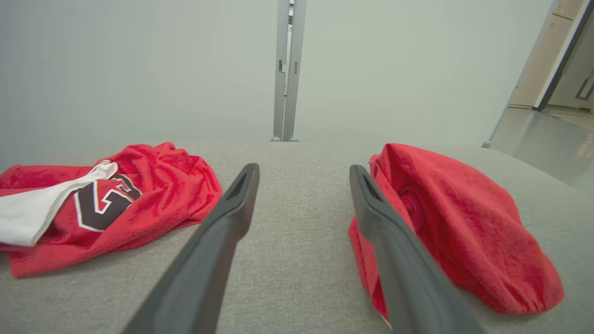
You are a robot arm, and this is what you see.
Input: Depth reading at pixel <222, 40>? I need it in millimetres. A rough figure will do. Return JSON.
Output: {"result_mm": 663}
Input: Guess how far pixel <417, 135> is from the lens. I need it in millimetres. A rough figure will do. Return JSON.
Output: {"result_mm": 965}
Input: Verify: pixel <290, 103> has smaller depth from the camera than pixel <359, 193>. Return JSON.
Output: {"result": false}
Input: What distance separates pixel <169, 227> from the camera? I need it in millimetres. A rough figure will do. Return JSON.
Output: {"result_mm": 238}
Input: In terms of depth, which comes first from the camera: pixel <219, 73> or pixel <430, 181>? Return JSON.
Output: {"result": "pixel <430, 181>"}
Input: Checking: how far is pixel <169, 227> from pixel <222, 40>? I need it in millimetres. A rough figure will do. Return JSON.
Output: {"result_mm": 607}
